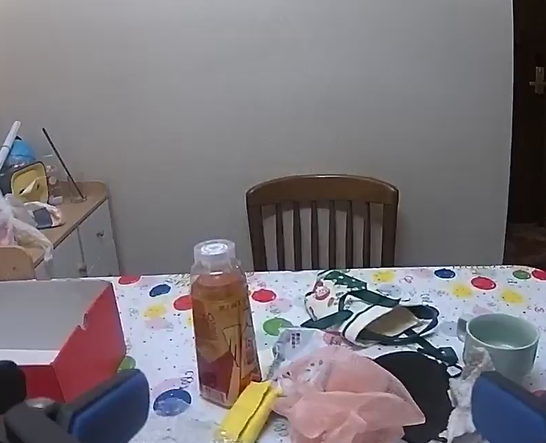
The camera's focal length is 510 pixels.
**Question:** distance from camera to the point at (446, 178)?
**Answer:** 156 centimeters

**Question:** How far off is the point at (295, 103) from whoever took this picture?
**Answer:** 149 centimeters

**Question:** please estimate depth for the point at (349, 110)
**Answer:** 150 centimeters

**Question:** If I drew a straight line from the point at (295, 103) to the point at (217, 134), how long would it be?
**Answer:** 24 centimeters

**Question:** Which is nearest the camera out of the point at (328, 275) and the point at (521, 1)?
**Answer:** The point at (328, 275)

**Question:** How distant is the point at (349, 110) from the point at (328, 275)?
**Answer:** 83 centimeters

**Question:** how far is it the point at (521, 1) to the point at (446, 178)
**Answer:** 209 centimeters

